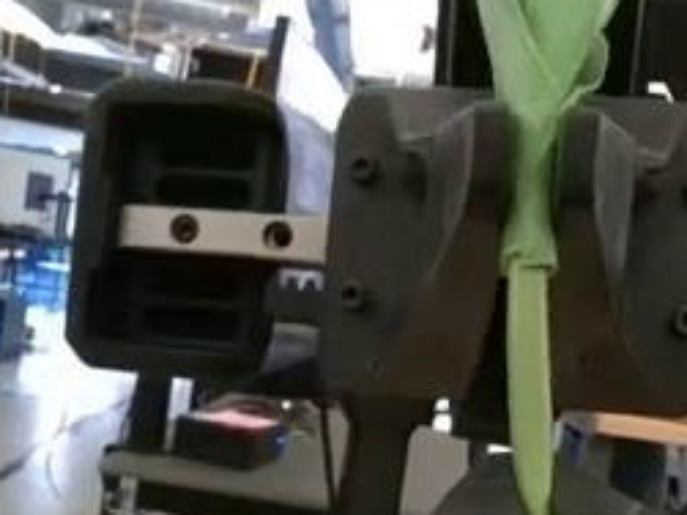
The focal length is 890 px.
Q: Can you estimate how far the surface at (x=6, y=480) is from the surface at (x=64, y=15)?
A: 302.3 centimeters
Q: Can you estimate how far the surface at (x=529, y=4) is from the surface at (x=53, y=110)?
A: 601.3 centimeters
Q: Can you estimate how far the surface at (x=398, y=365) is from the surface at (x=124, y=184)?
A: 7.9 centimeters
